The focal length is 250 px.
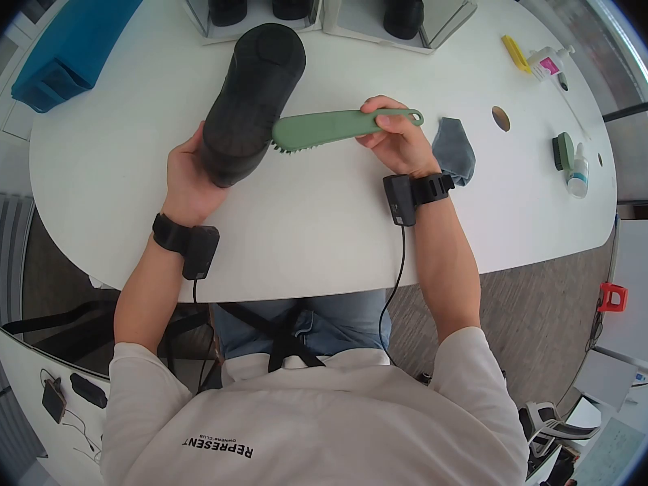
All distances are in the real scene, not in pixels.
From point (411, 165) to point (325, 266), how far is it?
186mm

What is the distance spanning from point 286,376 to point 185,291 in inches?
8.15

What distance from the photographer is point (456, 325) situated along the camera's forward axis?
309 mm

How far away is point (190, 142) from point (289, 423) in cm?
35.2

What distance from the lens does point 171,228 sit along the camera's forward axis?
257 mm

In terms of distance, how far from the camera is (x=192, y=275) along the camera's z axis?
0.902 ft

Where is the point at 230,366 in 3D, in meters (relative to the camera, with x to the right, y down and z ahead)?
(-0.174, 0.230, 0.401)

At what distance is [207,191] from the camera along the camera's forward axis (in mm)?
272

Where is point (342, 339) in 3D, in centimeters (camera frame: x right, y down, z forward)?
(3.8, 19.6, 48.0)

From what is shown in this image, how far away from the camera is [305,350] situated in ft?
1.296

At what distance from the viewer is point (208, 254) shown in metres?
0.270

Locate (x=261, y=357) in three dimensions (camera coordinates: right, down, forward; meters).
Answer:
(-0.109, 0.199, 0.392)

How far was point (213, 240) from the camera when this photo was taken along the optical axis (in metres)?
0.266

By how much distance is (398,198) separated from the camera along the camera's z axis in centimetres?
31.1

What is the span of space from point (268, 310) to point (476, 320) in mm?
374

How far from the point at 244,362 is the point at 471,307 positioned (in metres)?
0.388

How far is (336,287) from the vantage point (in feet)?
1.179

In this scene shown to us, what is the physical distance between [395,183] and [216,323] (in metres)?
0.452
